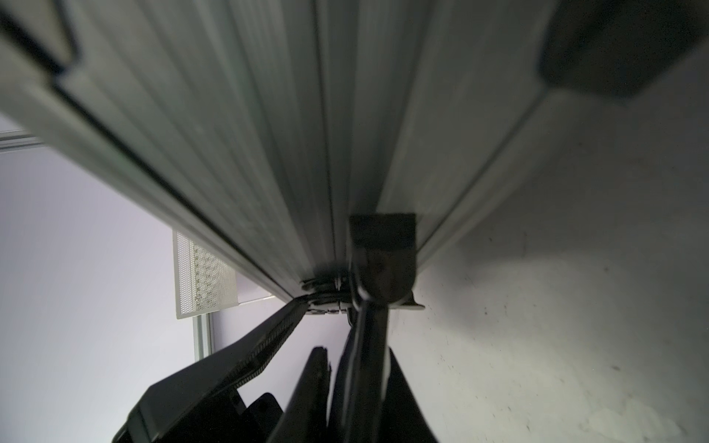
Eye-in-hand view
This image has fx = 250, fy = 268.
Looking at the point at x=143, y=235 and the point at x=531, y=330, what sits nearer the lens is the point at x=531, y=330.
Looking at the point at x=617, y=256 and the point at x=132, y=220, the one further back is the point at x=132, y=220.
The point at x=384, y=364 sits 64 millimeters from the camera.
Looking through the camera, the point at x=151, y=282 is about 597 millimeters away.
